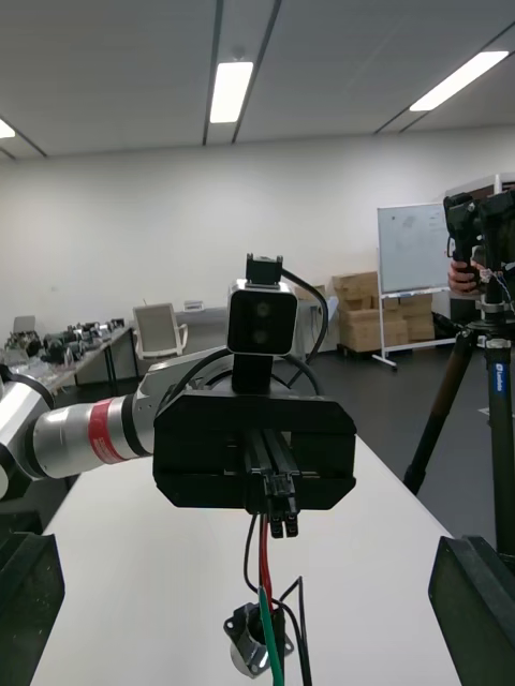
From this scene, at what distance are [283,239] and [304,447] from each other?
5369 mm

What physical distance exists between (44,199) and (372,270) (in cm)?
420.6

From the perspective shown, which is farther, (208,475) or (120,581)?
(120,581)

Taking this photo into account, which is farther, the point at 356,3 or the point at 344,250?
the point at 344,250

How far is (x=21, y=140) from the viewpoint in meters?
4.482

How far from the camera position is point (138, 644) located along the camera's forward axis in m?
0.535

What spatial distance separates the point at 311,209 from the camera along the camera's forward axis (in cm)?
544.1

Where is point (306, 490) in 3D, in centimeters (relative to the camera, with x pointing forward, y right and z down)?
(23.9, 3.1, 8.3)

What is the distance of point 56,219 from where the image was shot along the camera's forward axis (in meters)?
5.077

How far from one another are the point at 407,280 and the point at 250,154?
8.170ft

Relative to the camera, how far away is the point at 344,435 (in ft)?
0.799

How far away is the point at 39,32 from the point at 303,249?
137.34 inches

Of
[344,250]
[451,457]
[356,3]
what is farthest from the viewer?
[344,250]

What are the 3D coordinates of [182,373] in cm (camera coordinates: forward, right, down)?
(39.9, -6.5, 2.8)

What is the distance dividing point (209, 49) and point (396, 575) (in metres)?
3.715

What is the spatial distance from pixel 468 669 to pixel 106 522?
870 mm

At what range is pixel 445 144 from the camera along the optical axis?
18.375 feet

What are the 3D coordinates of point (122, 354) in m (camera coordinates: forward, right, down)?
(5.209, -1.589, 0.125)

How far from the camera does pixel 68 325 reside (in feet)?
17.029

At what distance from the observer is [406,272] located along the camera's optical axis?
468.3cm

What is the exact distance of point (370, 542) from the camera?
696 millimetres

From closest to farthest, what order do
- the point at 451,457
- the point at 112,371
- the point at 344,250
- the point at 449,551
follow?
the point at 449,551 → the point at 451,457 → the point at 112,371 → the point at 344,250
